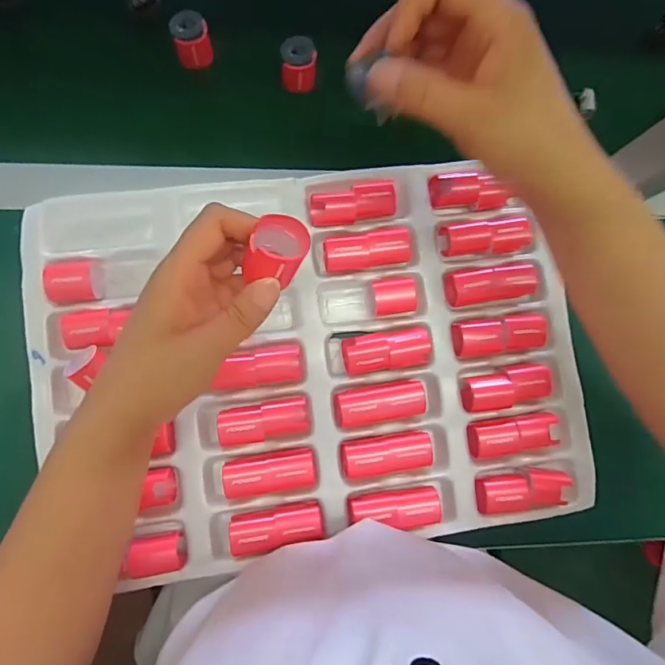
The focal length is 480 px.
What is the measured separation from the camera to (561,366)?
0.42 m

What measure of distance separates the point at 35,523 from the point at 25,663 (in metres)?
0.08

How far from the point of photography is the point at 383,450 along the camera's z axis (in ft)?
1.26

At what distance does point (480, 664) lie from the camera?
21.4cm

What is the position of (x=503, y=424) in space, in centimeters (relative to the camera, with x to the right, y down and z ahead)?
(14.4, 7.7, 40.1)

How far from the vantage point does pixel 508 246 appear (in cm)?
41.8

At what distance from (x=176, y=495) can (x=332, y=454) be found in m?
0.13

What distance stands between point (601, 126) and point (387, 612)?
46.2cm

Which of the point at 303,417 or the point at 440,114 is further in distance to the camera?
the point at 303,417

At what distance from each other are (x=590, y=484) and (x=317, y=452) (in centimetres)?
23.7

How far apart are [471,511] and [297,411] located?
169 mm

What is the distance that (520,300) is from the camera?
1.428ft

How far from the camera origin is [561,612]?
26.7 centimetres

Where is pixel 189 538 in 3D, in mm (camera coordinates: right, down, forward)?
(-114, 164, 379)

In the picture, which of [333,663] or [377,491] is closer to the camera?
[333,663]

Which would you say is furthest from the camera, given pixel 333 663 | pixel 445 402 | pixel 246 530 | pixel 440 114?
pixel 445 402

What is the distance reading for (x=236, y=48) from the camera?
86.1 cm

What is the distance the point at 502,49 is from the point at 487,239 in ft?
0.62

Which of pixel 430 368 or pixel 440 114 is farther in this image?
pixel 430 368

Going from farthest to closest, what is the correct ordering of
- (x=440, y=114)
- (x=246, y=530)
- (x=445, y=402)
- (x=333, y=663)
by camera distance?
(x=445, y=402)
(x=246, y=530)
(x=440, y=114)
(x=333, y=663)

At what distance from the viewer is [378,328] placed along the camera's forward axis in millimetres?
407

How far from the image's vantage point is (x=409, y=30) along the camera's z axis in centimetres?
24.8

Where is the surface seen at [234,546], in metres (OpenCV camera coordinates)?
(-0.076, 0.165, 0.367)
